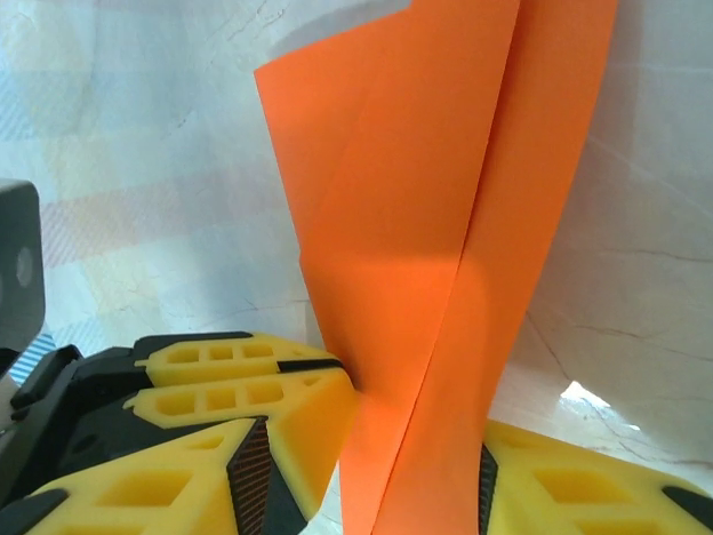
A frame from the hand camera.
Q: Checking: how far is the paper plane at <450, 167> from my camera right now? I need it in centimetres.
A: 10.0 centimeters
Q: How far is the spot at <178, 406> beyond the spot at <503, 225> as seen from the camera? I need it in centimetres.
A: 2.4 centimeters
Q: Range to the spot at <513, 162>? I need it in centimetres.
A: 9.1 centimeters
Q: How far away from the viewer does the spot at <192, 175> sit? I need it in centimetres.
A: 18.7 centimeters
Q: Quick check: how far is the spot at <178, 406> from the spot at <403, 512>? I need it in centimetres.
A: 8.5 centimeters
Q: What distance separates the spot at <681, 470> from the paper plane at <450, 167>? I need it in centimetres.
A: 7.7 centimeters
Q: The spot at <403, 512> — depth? I need it in centimetres.
A: 15.1 centimeters
